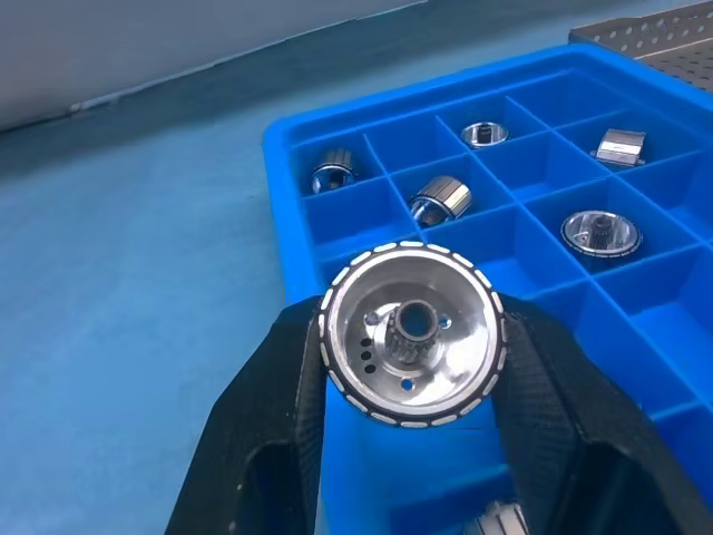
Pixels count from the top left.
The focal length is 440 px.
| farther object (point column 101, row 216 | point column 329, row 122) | point column 101, row 216 |
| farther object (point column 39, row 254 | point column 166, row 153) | point column 166, row 153 |
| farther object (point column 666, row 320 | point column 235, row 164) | point column 235, row 164 |
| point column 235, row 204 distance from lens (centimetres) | 33.7 |
